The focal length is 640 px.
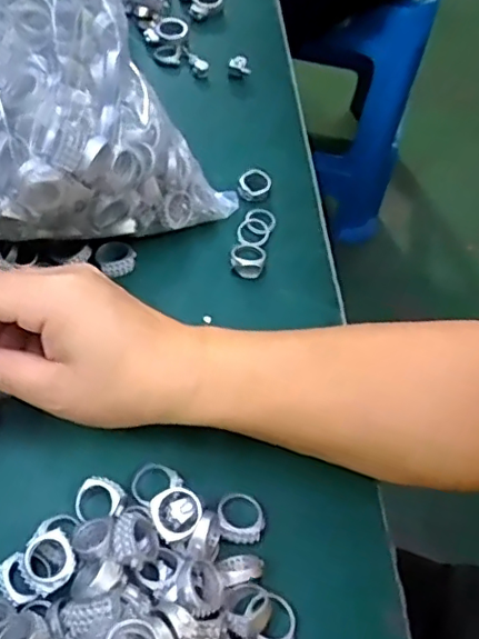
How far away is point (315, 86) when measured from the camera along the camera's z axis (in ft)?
4.578

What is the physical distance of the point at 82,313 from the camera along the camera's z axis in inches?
10.86

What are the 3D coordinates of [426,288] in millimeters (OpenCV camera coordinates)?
(359, -60, 1298)

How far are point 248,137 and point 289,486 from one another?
9.91 inches

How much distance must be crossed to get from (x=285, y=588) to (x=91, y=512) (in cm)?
10.1

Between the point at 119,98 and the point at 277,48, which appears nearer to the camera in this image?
the point at 119,98

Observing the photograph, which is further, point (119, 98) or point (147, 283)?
point (147, 283)

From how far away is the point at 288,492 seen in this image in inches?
13.09

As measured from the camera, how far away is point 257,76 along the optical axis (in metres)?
0.499

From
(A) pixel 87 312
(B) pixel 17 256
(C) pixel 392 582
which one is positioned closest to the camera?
(A) pixel 87 312

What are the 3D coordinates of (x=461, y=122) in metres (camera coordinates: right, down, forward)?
(0.402, -0.360, 1.228)

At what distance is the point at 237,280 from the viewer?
1.323 feet

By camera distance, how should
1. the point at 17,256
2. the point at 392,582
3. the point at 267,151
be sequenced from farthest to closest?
the point at 267,151, the point at 17,256, the point at 392,582

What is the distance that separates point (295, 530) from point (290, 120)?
298mm

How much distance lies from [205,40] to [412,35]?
61.3 cm

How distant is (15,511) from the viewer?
1.026 feet

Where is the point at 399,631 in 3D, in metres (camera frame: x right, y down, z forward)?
(0.075, 0.147, 0.312)

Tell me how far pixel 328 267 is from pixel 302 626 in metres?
0.214

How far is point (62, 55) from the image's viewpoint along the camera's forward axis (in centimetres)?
33.7

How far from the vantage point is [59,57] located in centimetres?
33.8

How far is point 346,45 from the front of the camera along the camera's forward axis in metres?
1.037

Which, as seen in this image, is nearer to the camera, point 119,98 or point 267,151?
point 119,98
